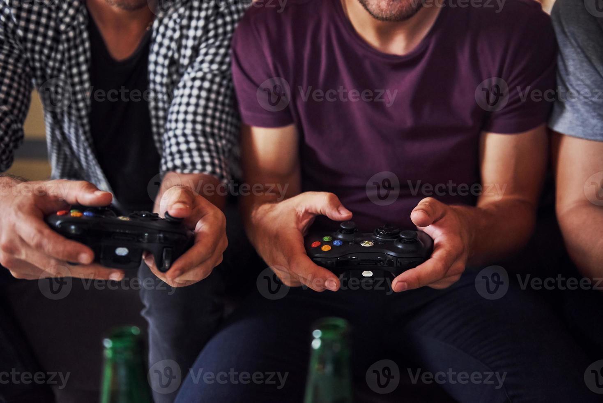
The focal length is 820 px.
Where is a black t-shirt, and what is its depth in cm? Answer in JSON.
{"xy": [122, 122], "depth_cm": 113.4}
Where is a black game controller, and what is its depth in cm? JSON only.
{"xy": [124, 236], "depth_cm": 77.8}
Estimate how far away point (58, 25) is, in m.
1.084
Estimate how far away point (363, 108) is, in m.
1.023
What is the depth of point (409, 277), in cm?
82.7
